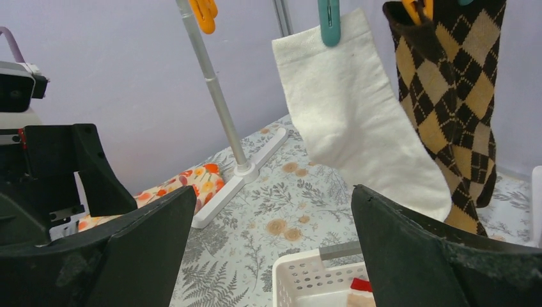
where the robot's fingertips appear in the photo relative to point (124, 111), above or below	below
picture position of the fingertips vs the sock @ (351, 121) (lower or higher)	lower
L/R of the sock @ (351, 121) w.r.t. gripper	right
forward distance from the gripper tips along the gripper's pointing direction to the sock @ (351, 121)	3.6 inches
